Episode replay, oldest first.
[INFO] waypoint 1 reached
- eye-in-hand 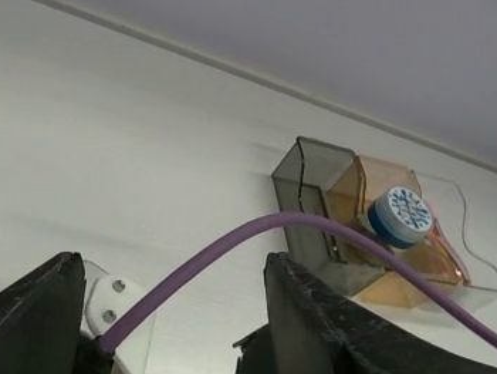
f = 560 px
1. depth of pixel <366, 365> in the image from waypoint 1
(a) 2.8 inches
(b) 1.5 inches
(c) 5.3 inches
(a)
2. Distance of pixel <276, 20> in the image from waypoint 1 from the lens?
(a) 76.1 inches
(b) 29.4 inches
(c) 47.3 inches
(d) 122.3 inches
(b)
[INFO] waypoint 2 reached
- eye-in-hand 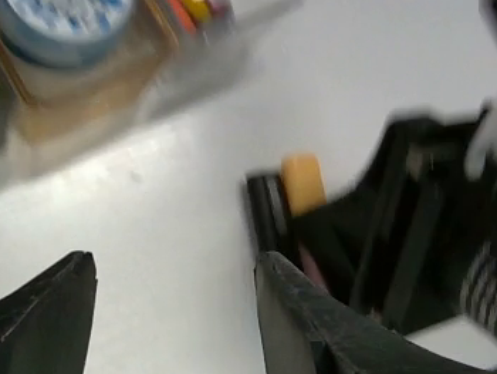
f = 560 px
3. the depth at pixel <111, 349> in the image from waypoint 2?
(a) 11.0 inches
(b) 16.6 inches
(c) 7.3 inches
(a)
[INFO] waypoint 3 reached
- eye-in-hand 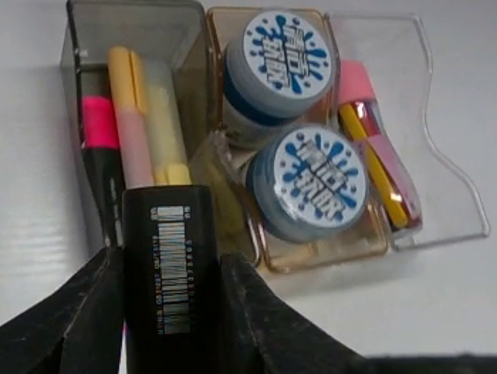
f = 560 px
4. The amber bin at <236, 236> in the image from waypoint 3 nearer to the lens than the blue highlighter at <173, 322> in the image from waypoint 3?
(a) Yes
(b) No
(b)
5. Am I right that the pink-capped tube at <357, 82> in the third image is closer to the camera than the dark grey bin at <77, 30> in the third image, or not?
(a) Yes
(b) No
(b)
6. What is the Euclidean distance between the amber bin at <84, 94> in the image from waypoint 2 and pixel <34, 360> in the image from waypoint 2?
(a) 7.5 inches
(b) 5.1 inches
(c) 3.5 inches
(a)
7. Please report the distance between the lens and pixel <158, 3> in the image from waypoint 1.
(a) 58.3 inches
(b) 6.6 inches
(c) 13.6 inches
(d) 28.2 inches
(d)
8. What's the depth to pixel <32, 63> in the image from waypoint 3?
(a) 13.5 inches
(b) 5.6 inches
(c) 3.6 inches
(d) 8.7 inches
(a)
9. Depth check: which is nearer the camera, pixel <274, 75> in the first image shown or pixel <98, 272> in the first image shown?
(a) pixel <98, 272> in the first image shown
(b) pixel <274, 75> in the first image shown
(a)
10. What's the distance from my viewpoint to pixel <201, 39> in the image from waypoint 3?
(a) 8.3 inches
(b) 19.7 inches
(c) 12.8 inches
(c)
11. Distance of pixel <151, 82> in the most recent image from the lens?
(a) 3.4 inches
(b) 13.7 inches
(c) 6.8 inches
(b)
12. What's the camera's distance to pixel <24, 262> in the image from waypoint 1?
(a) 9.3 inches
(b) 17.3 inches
(b)
